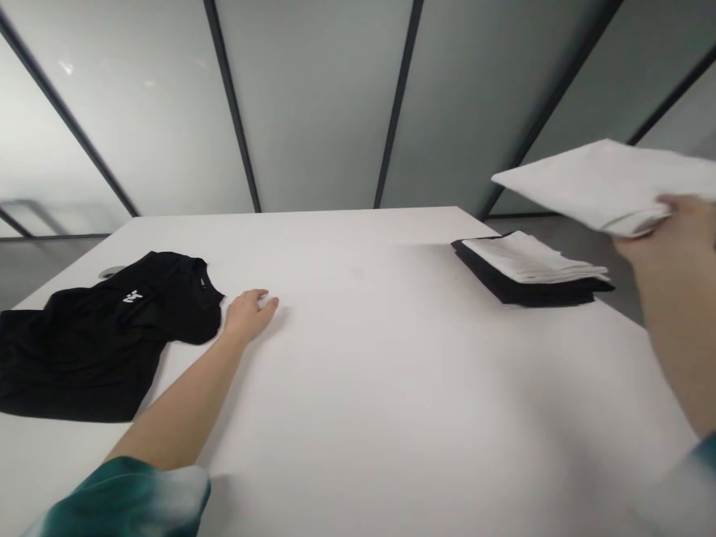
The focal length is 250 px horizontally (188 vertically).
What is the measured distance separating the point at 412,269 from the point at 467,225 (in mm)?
376

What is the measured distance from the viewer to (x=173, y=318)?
1.384ft

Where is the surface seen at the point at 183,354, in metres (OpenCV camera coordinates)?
(-0.294, 0.193, 0.379)

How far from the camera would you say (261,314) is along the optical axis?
1.375 ft

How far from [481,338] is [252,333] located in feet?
1.273

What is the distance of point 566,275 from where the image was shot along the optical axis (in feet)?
1.803

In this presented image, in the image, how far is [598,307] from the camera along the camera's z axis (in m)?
0.603

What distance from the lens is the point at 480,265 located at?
64.6 cm

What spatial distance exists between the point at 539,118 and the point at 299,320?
2.403 metres

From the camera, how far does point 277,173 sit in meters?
1.764

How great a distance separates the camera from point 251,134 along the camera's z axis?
1.561 metres

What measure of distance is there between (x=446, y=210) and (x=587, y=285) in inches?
22.10

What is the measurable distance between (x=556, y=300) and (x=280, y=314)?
0.549 m

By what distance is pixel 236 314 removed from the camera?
39.9cm

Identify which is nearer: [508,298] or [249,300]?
[249,300]

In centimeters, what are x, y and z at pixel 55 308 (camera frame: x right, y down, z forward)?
(-61.3, 10.9, 40.9)

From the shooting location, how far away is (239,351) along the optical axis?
365mm

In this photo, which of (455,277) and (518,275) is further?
(455,277)

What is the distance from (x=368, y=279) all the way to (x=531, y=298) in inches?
12.56

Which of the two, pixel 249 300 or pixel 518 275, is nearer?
pixel 249 300

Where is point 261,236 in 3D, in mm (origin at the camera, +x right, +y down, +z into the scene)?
(-298, -129, 729)
